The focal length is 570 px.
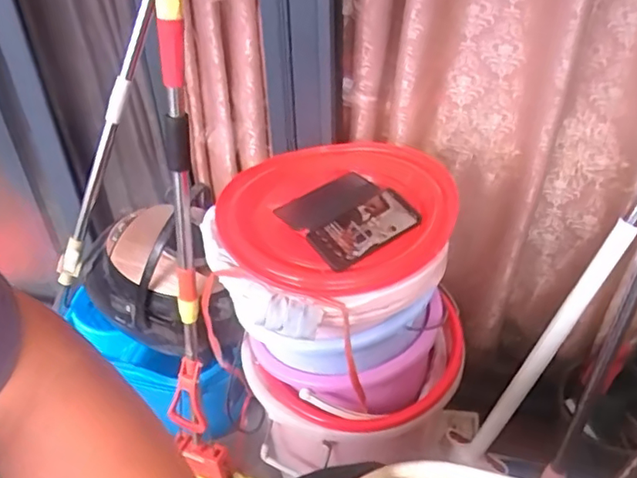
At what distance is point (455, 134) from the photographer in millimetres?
1116

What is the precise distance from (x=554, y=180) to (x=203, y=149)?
0.720 meters

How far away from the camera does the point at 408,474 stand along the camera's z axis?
1.363ft

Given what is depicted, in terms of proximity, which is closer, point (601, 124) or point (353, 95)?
point (601, 124)

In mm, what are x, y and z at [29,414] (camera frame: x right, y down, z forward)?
(-132, 80, 263)

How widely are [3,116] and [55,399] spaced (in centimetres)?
118.2

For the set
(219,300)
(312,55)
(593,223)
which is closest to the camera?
(312,55)

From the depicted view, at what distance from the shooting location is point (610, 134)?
1101 mm

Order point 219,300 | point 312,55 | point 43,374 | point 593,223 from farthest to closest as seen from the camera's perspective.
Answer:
point 593,223, point 219,300, point 312,55, point 43,374

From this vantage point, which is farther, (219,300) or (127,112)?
(127,112)

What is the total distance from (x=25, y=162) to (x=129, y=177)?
23.1 centimetres

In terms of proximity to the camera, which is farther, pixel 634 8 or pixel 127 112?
pixel 127 112

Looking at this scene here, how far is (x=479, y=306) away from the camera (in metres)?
1.268

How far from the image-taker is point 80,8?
113.1cm

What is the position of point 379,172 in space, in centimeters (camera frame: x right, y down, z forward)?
(9.9, -10.8, 92.9)

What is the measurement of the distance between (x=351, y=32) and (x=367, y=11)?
5.6 centimetres

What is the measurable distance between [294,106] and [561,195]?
0.582 metres

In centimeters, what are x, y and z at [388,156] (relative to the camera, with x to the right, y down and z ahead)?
(11.6, -13.8, 95.7)

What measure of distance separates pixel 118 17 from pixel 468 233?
2.700 ft

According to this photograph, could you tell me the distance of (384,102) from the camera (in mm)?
1135

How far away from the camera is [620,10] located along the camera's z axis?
1.071 meters

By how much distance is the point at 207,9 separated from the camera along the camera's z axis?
1021mm

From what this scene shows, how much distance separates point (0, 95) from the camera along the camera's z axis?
1.225 meters
